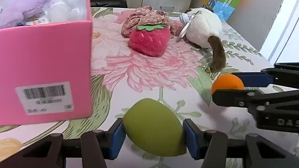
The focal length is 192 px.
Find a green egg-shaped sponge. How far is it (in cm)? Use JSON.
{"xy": [153, 130], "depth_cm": 13.4}
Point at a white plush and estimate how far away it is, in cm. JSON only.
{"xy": [204, 30], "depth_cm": 30.6}
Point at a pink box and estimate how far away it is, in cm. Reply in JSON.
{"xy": [22, 71], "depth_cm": 12.3}
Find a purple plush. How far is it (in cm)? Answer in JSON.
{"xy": [22, 8], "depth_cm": 24.3}
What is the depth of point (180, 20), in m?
0.323
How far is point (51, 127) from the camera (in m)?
0.172
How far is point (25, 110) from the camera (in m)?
0.150
